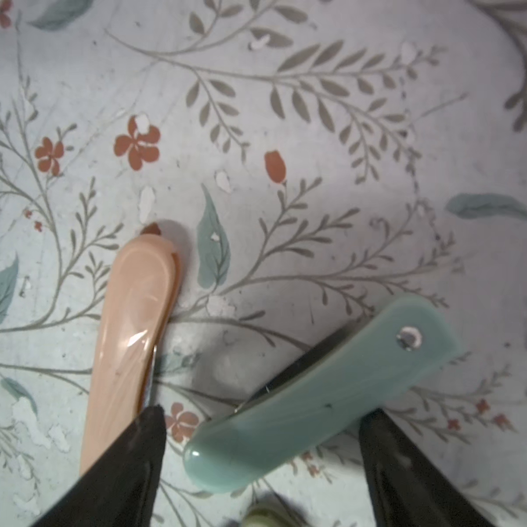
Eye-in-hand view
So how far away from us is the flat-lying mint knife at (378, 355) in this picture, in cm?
Somewhere near 8.7 cm.
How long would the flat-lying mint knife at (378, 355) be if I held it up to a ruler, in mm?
I'd put the flat-lying mint knife at (378, 355) at 96 mm.
